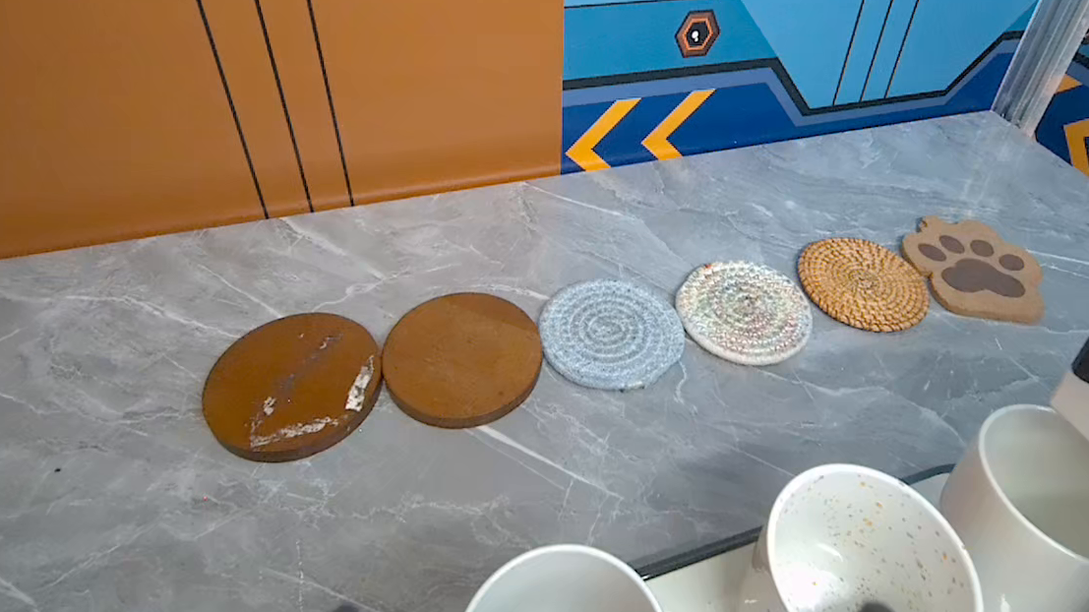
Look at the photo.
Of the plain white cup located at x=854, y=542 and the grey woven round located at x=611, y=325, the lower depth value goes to the plain white cup.
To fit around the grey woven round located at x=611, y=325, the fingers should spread 10.5 cm.
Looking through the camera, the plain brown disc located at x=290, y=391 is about 42.7 cm away.
